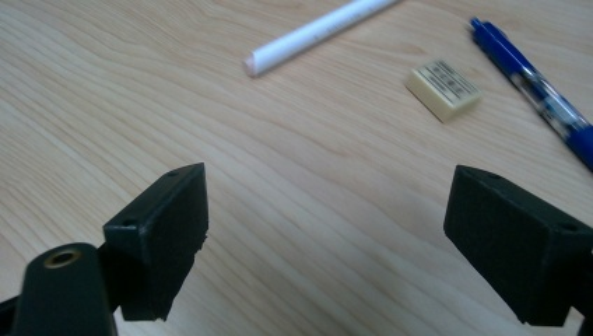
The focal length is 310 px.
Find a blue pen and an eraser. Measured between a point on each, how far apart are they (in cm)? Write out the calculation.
Blue pen: at (554, 108), depth ≈ 15.2 cm
Eraser: at (439, 87), depth ≈ 15.5 cm
Offset in the image plane ≈ 5.8 cm
Depth offset = 15.5 - 15.2 = 0.3 cm
Straight-line distance = √(offset in the image plane² + depth offset²) = √(5.8² + 0.3²) = 5.8 cm
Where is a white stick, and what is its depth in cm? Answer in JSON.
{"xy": [266, 58], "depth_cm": 17.3}
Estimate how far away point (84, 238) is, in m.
0.129
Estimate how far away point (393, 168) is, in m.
0.145
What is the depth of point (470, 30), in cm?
19.9
